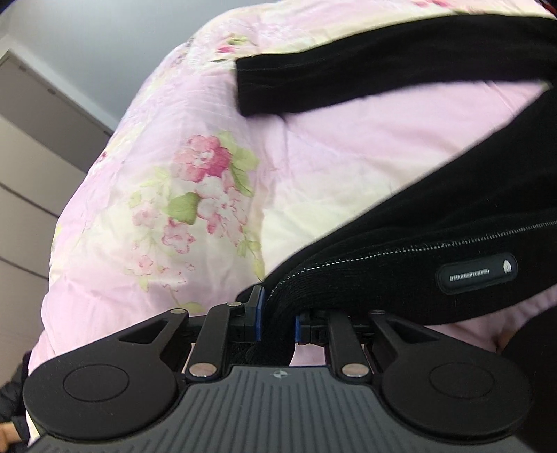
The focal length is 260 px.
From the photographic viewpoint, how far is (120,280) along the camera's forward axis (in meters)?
0.213

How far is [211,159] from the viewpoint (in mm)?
302

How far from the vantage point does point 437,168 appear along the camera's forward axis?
9.11 inches

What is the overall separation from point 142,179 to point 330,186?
8.84 inches

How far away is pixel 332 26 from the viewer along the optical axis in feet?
1.421

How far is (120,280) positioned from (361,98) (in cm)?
39.3

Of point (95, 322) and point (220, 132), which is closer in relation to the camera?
point (95, 322)

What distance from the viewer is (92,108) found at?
2231mm

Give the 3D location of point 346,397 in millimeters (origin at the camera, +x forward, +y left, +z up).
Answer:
(51, -16, -38)

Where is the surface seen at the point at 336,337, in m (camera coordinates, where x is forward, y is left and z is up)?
(0.079, -0.019, -0.034)

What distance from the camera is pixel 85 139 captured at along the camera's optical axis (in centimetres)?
226.5

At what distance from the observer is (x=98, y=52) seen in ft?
5.026

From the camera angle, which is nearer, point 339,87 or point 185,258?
point 185,258

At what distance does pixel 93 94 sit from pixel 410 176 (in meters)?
3.324

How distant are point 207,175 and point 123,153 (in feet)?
1.533

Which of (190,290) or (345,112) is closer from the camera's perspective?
(190,290)

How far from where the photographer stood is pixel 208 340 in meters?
0.075

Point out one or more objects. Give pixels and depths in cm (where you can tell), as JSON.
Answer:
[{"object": "pink floral quilt", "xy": [195, 181], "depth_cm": 27.6}, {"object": "black pants", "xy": [435, 237]}]
